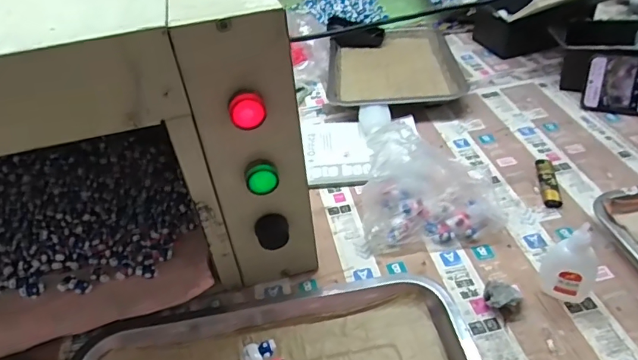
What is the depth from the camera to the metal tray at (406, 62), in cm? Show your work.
Edges: (325, 93), (468, 84)
Actual span across the view ~ 24.8 cm
Span in pixels = sqrt((468 - 325)**2 + (93 - 84)**2) = 143 px
Focal length ~ 470 px
Depth = focal length * actual span / span in pixels = 470 * 24.8 / 143 = 81.5 cm
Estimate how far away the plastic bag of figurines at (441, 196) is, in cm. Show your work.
Edges: (360, 206), (502, 207)
Actual span across the view ~ 16.3 cm
Span in pixels = sqrt((502 - 360)**2 + (207 - 206)**2) = 142 px
Depth = focal length * actual span / span in pixels = 470 * 16.3 / 142 = 54.0 cm
